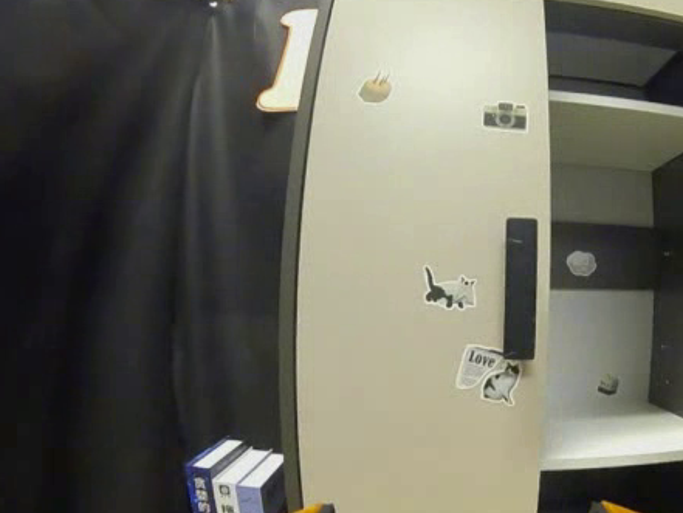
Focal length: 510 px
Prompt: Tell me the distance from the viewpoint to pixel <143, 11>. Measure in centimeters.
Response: The camera is 74.8 centimeters from pixel <143, 11>.

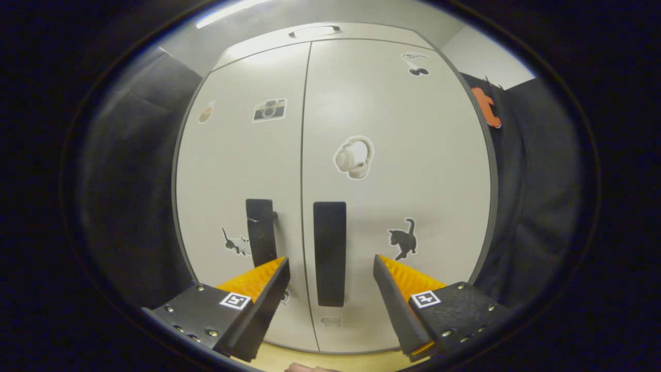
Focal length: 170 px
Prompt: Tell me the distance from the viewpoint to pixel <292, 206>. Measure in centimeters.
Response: The camera is 18.1 centimeters from pixel <292, 206>.

